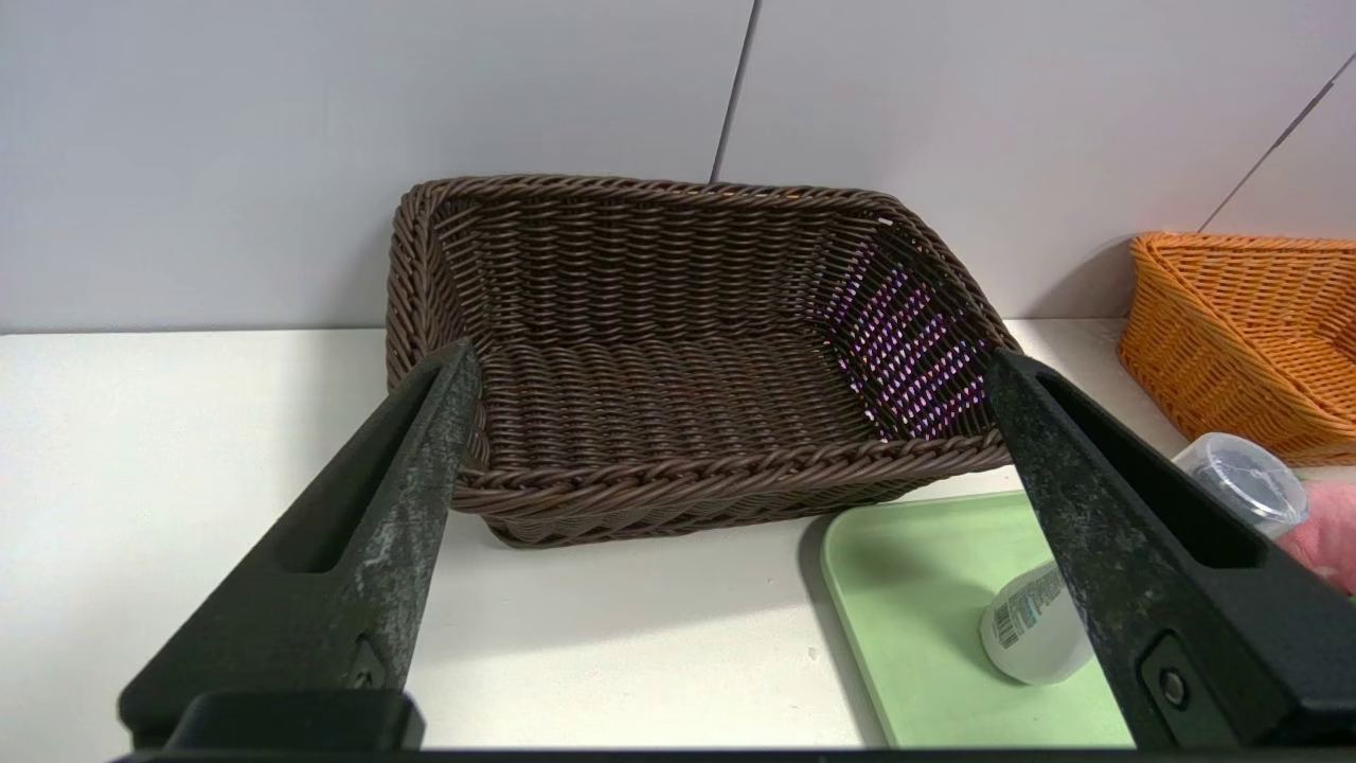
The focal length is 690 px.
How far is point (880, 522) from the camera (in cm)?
37.2
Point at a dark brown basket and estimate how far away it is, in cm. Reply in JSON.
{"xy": [736, 335], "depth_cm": 44.9}
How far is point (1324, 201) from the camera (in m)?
0.527
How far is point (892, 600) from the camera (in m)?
0.344
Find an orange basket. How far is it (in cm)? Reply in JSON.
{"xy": [1278, 305], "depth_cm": 57.4}
